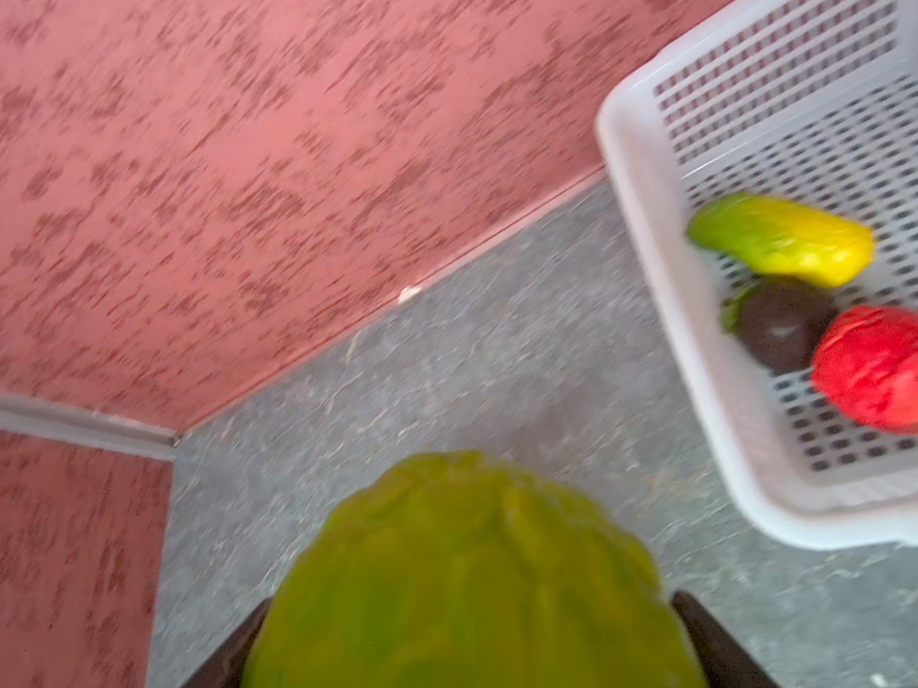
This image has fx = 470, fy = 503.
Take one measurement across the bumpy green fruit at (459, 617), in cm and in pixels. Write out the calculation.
Actual span ≈ 6.5 cm
Edges: (265, 617), (678, 617)
Apparent span = 678 − 265 = 413 px
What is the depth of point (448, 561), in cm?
7.2
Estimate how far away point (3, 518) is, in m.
0.653
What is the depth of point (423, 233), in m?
0.561
